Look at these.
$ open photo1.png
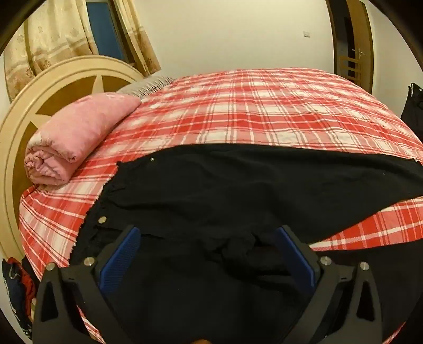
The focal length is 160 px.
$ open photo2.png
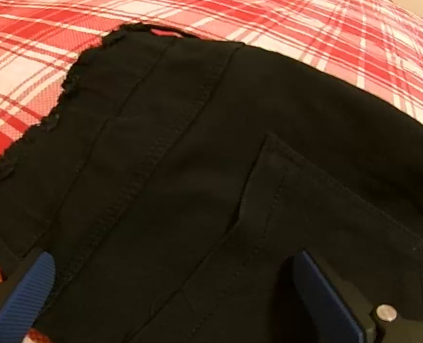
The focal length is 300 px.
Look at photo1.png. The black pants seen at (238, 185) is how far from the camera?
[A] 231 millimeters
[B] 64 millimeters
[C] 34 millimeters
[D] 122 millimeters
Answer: A
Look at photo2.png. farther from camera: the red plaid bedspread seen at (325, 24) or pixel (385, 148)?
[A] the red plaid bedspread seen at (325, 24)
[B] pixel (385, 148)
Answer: A
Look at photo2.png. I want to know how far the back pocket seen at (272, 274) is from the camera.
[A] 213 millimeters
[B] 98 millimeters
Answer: B
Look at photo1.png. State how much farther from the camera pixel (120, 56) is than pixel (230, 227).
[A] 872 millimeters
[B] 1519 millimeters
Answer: A
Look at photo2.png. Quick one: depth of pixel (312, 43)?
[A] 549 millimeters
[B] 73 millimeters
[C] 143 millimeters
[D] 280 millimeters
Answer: D
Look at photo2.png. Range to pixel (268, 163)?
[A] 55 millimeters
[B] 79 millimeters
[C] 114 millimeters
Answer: C
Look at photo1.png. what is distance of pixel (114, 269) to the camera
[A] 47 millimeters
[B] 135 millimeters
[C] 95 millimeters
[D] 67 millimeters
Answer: D
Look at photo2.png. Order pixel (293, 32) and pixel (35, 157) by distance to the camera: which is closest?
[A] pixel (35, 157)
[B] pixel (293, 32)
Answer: A
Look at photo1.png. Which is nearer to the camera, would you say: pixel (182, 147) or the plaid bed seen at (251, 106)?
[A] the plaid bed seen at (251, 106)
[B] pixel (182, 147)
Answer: B
